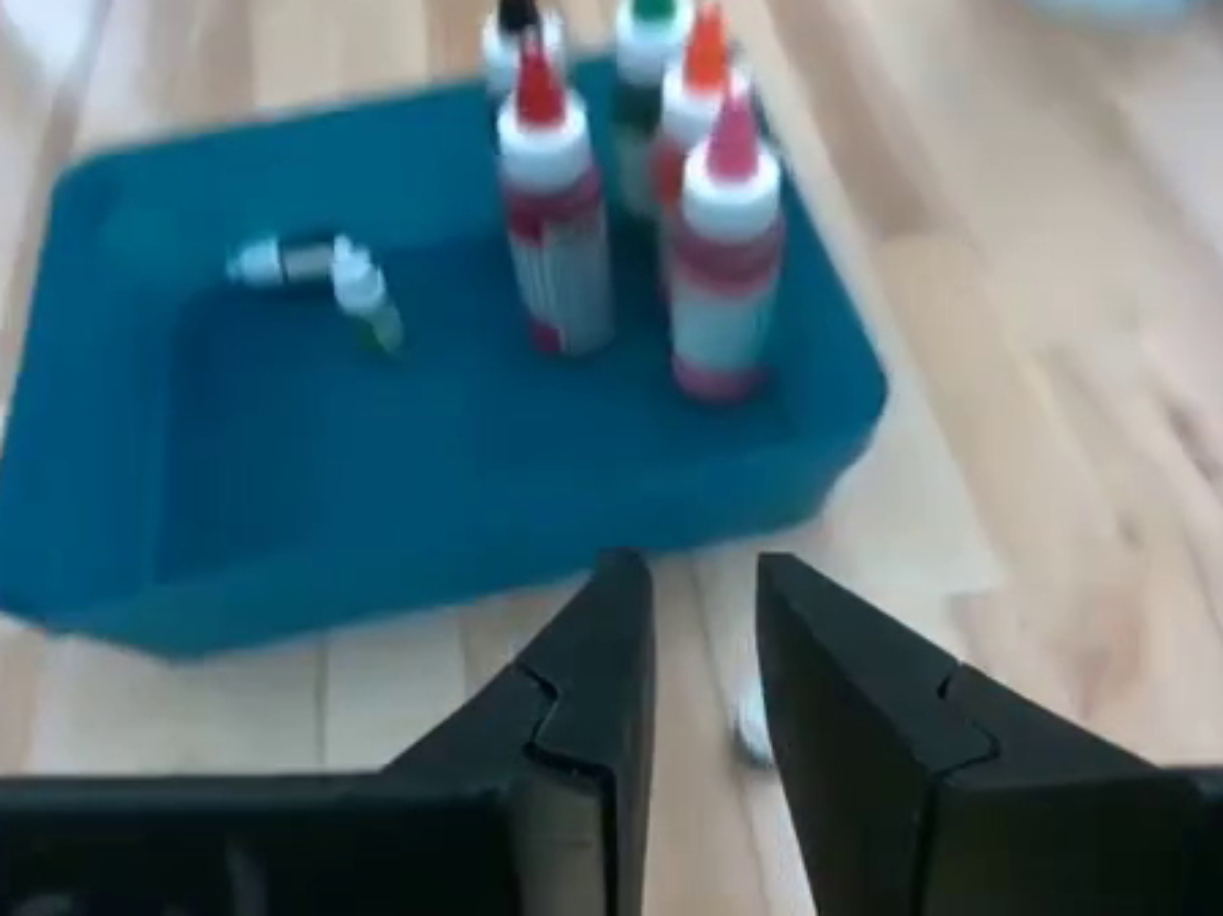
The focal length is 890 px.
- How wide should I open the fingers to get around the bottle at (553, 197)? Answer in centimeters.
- About 2.9cm.
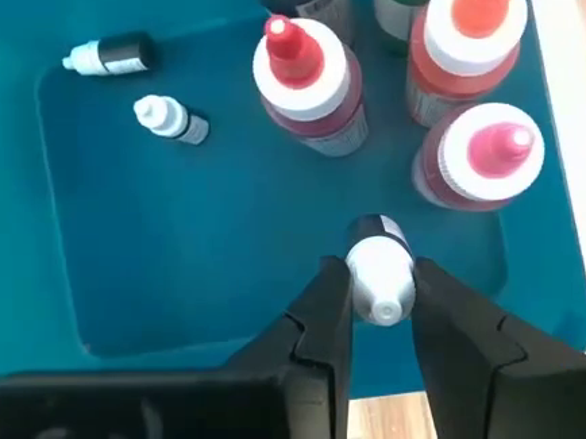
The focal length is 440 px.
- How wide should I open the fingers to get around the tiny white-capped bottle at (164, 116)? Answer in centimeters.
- About 1.7cm.
